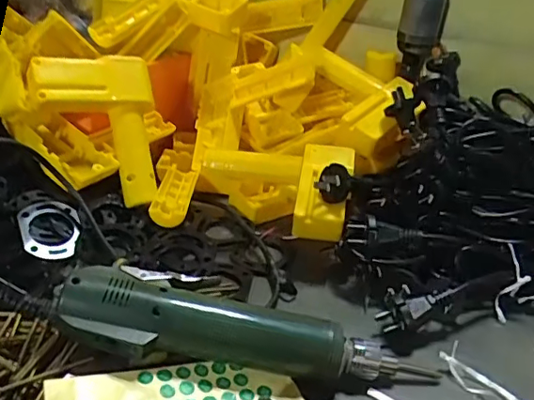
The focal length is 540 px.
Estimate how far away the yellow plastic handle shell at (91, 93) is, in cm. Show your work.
Endpoints: (126, 56), (126, 205)
Physical size ≈ 13.8 cm
Apparent size = 205 - 56 = 149 px
Distance = focal length · physical size / apparent size = 540 · 13.8 / 149 = 50.0 cm
